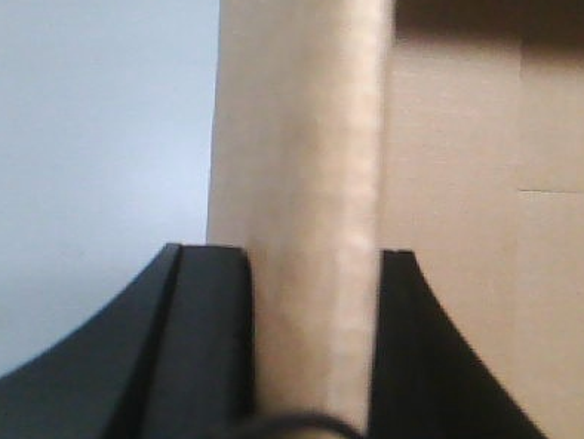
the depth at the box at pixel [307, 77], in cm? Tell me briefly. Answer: Roughly 8.9 cm from the viewpoint.
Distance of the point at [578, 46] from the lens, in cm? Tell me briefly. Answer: I'd estimate 33.7 cm.
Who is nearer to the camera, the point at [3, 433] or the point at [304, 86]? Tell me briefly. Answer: the point at [3, 433]
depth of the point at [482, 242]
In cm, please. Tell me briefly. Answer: Roughly 33.4 cm.
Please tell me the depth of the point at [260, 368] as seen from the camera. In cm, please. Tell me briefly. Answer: Somewhere near 9.3 cm.
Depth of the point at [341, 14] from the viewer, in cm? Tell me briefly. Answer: Its depth is about 8.2 cm.
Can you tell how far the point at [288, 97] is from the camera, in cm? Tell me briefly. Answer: The depth is 9.7 cm.
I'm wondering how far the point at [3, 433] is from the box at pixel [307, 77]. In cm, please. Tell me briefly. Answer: About 5.1 cm apart.
